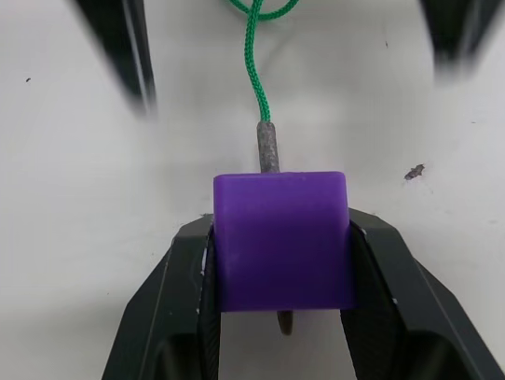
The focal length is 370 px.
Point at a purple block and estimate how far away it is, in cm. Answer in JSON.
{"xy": [281, 239], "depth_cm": 7.6}
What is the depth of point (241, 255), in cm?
7.5
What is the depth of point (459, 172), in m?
0.110
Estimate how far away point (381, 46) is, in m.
0.116
